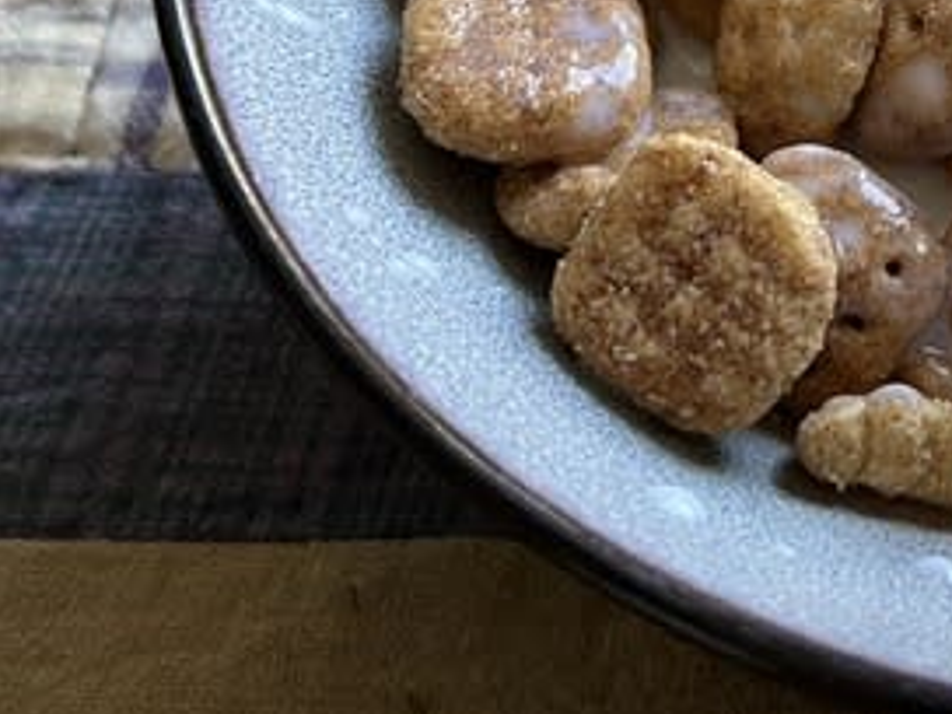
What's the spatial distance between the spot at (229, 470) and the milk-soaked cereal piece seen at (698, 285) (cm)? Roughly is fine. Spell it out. Four centimetres
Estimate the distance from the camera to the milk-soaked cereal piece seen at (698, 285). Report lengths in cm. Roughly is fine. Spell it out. Twenty-four centimetres
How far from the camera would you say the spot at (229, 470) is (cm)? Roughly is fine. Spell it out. Twenty-six centimetres
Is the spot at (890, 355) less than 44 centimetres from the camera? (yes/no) Yes
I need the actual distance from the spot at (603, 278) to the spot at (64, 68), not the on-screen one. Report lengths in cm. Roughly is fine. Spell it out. Seven centimetres
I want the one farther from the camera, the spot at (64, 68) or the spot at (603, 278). The spot at (64, 68)
